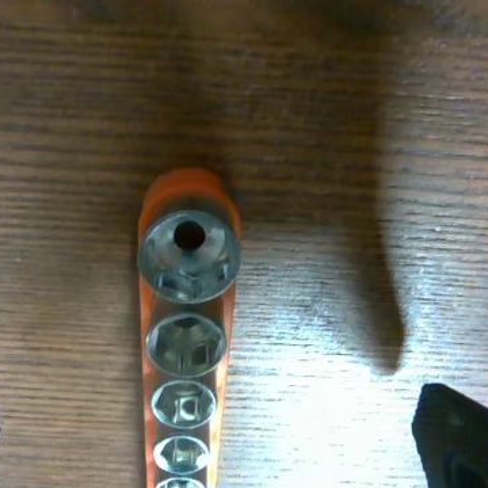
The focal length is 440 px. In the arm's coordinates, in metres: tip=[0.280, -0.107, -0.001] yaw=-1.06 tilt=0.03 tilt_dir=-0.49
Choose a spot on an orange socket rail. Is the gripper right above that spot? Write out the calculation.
Orange socket rail: pixel (148, 388)
Where the gripper would land: (198, 403)
Error right in the picture ≈ -0.010 m
Error up in the picture ≈ 0.009 m
Picture right, in the arm's axes = (cos(yaw), sin(yaw)) = (cos(-1.06), sin(-1.06)) = (0.489, -0.872)
Picture up, in the arm's axes = (-sin(yaw), cos(yaw)) = (0.872, 0.489)
Move = error right × picture right + error up × picture up = -0.010 × (0.489, -0.872) + 0.009 × (0.872, 0.489) = (0.003, 0.013) m
Goal = tip + move = (0.280, -0.107) + (0.003, 0.013) = (0.283, -0.094) m
Distance to move = √(0.003² + 0.013²) = 0.013 m
Lined up (within 0.02 m)? 0.013 < 0.02, so yes
